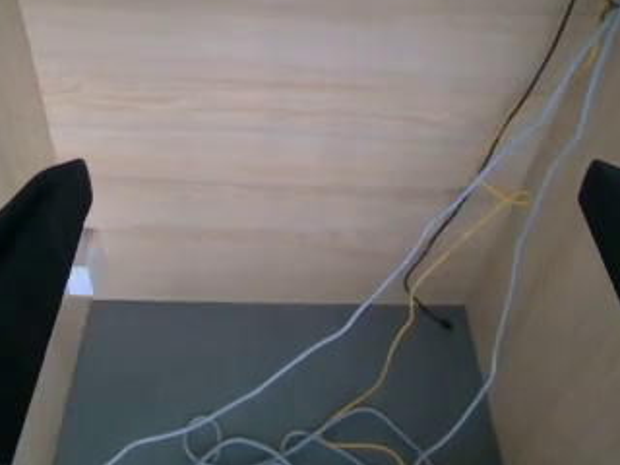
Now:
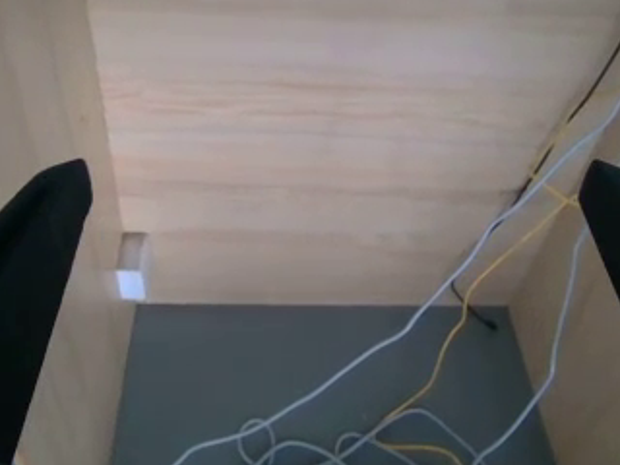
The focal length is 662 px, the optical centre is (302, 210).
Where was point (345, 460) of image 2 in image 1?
[290, 457]
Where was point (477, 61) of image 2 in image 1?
[412, 58]
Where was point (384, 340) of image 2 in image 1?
[337, 338]
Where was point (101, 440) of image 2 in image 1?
[41, 433]
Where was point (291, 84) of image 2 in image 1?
[228, 80]
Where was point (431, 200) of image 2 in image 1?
[377, 198]
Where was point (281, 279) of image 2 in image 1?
[234, 277]
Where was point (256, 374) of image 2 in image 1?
[206, 371]
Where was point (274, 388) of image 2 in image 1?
[223, 384]
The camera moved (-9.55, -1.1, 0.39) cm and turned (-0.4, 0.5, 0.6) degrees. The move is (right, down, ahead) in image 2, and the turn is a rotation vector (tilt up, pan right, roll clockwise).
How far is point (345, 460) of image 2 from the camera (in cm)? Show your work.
Match in image 1: (290, 457)
Lens distortion: small
Without the rotation = (290, 457) rotated by (0.4, -0.5, -0.6) degrees = (287, 452)
Disparity in x = 287 - 345 = -58 px
Pixels from centre = 287 - 302 = -15 px
Depth = (focal length * move right - pixels from centre * move ahead) / disparity = (662 * (-9.55) - (-15) * 0.39) / (-58) = (-6322.1 - (-5.85)) / (-58) = -6316.25 / (-58) = 108.9 cm
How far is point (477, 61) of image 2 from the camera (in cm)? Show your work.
Match in image 1: (412, 58)
Lens distortion: small
Without the rotation = (412, 58) rotated by (0.4, -0.5, -0.6) degrees = (405, 52)
Disparity in x = 405 - 477 = -72 px
Pixels from centre = 405 - 302 = 103 px
Depth = (focal length * move right - pixels from centre * move ahead) / disparity = (662 * (-9.55) - 103 * 0.39) / (-72) = (-6322.1 - 40.17) / (-72) = -6362.27 / (-72) = 88.4 cm
